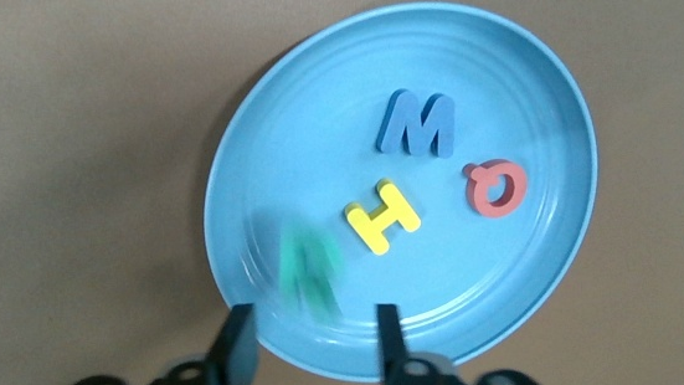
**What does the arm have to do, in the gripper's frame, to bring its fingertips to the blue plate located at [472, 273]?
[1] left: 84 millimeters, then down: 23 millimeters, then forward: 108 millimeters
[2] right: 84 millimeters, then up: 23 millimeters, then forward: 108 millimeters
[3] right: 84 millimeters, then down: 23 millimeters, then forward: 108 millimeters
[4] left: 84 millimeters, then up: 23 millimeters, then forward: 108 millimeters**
3

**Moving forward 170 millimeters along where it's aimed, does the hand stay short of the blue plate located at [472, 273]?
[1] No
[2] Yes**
1

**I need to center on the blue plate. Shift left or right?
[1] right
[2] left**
1

